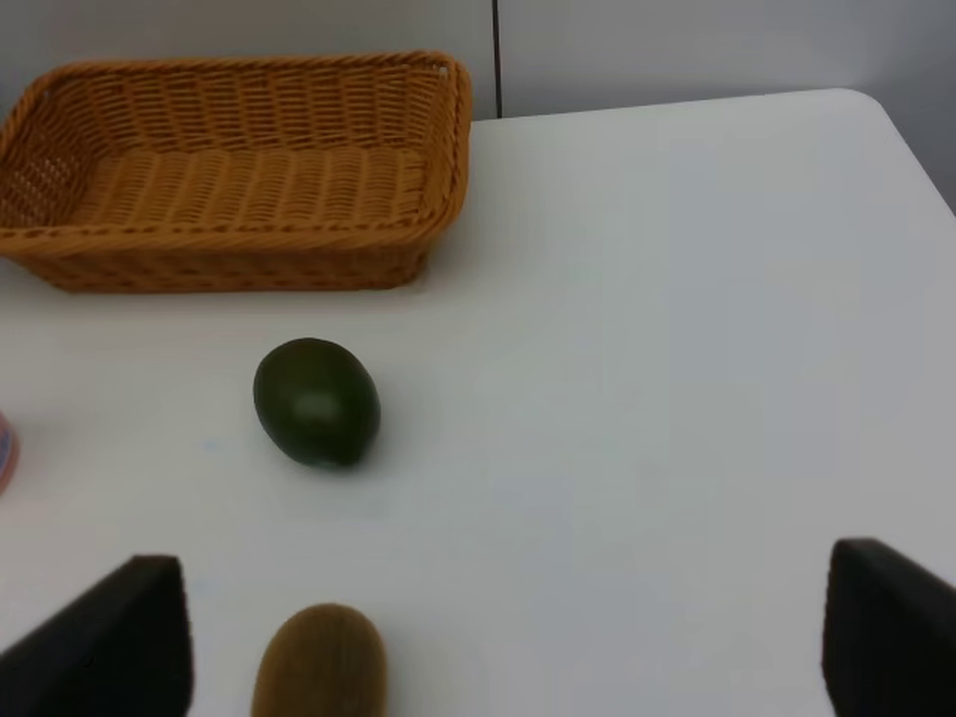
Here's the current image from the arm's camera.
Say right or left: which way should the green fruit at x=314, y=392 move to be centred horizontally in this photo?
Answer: right
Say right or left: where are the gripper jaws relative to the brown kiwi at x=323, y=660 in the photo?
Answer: right
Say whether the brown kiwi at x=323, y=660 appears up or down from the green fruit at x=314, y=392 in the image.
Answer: down
